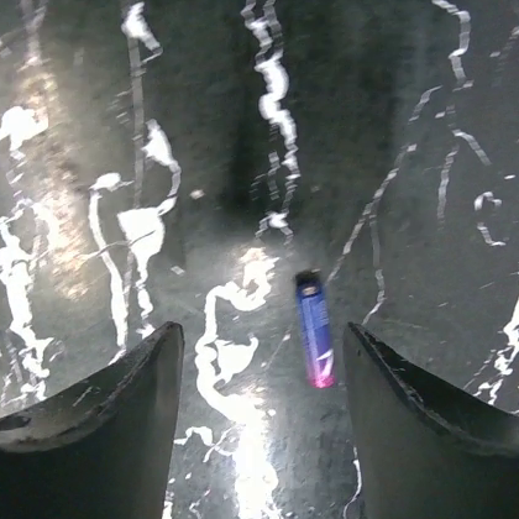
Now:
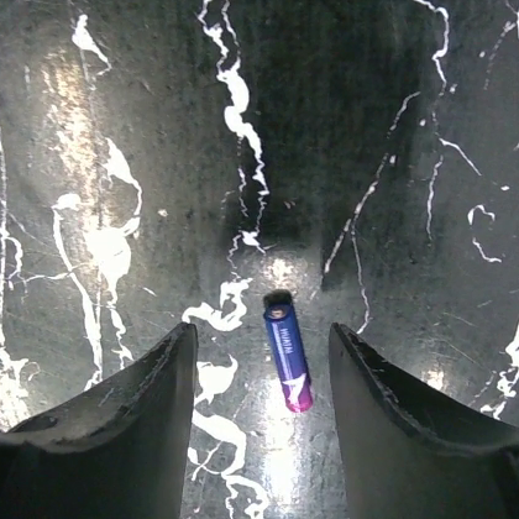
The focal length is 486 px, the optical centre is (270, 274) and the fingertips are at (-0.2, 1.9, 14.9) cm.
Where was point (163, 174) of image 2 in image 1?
[200, 157]
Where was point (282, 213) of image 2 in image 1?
[309, 196]
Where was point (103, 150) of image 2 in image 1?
[144, 132]
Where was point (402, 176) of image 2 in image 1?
[419, 164]
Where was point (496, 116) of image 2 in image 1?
[504, 111]
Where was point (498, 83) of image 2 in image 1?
[506, 81]
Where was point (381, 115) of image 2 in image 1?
[403, 107]
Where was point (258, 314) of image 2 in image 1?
[280, 293]
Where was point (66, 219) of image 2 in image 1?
[103, 198]
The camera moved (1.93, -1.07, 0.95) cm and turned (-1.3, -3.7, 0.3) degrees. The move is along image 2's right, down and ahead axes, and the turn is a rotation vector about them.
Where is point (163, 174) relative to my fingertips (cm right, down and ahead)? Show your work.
Same point in image 1: (200, 157)
Lens distortion: small
Corrected for the turn = (200, 157) rotated by (1.3, 3.7, -0.3) degrees = (231, 146)
Parallax in x = 231 - 163 = 68 px
Pixels from centre = 231 - 270 = -39 px
Depth = (focal length × move right - pixels from centre × move ahead) / parallax = (486 × 1.93 - (-39) × 0.95) / 68 = (937.98 - (-37.05)) / 68 = 975.03 / 68 = 14.3 cm
Right of the camera = (x - centre x) × depth / focal length = (163 - 270) × 14.3 / 486 = -3.1 cm
Down from the camera = (y - centre y) × depth / focal length = (174 - 274) × 14.3 / 486 = -2.9 cm
Offset = (right, down, depth) - fingertips = (-3.1, -2.9, 14.3) - (-0.2, 1.9, 14.9) = (-2.9, -4.8, -0.6) cm
Between the fingers? no
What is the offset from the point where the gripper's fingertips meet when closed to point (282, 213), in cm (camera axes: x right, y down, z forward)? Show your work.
Same point in image 1: (309, 196)
Lens distortion: small
Corrected for the turn = (309, 196) rotated by (1.3, 3.7, -0.3) degrees = (341, 184)
Parallax in x = 341 - 282 = 59 px
Pixels from centre = 341 - 270 = 71 px
Depth = (focal length × move right - pixels from centre × move ahead) / parallax = (486 × 1.93 - 71 × 0.95) / 59 = (937.98 - 67.45) / 59 = 870.53 / 59 = 14.8 cm
Right of the camera = (x - centre x) × depth / focal length = (282 - 270) × 14.8 / 486 = 0.4 cm
Down from the camera = (y - centre y) × depth / focal length = (213 - 274) × 14.8 / 486 = -1.9 cm
Offset = (right, down, depth) - fingertips = (0.4, -1.9, 14.8) - (-0.2, 1.9, 14.9) = (0.6, -3.8, -0.1) cm
Between the fingers? no
